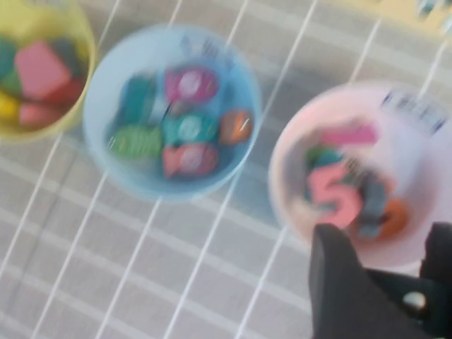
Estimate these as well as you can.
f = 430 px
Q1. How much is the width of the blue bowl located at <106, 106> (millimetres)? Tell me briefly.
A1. Probably around 120mm.

